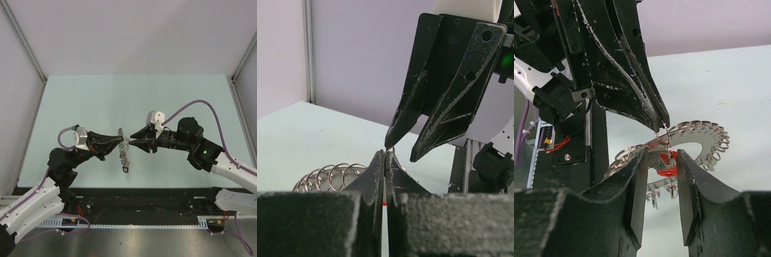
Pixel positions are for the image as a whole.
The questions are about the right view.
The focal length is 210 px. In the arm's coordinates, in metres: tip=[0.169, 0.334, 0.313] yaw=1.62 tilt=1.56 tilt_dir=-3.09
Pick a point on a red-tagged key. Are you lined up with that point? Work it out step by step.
Red-tagged key: pixel (667, 160)
Spot straight below the gripper: (658, 240)
Offset right in the image ≈ 0.005 m
Offset up in the image ≈ 0.012 m
Image right, in the arm's axes = (cos(yaw), sin(yaw)) = (cos(1.62), sin(1.62)) = (-0.049, 0.999)
Image up, in the arm's axes = (-sin(yaw), cos(yaw)) = (-0.999, -0.049)
Move = offset right × image right + offset up × image up = 0.005 × (-0.049, 0.999) + 0.012 × (-0.999, -0.049) = (-0.012, 0.004) m
Goal = tip + move = (0.169, 0.334) + (-0.012, 0.004) = (0.157, 0.338) m
Distance to move = √((-0.012)² + 0.004²) = 0.013 m
Lined up (within 0.02 m)? 0.013 < 0.02, so yes
